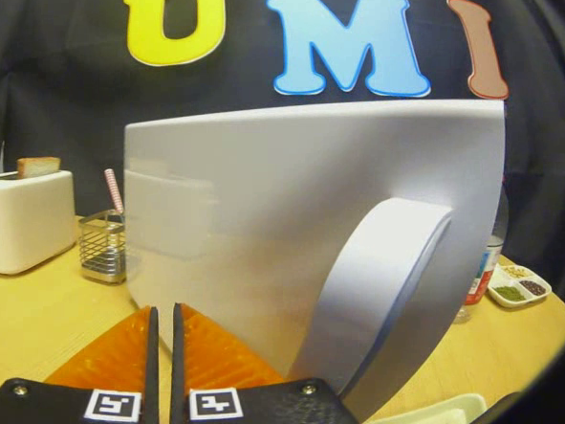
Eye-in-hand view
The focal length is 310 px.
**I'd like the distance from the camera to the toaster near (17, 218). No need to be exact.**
34 centimetres

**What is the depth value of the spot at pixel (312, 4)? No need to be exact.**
57 centimetres

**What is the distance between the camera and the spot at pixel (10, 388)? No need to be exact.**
5 centimetres

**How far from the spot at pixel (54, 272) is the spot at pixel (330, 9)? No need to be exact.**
82 centimetres

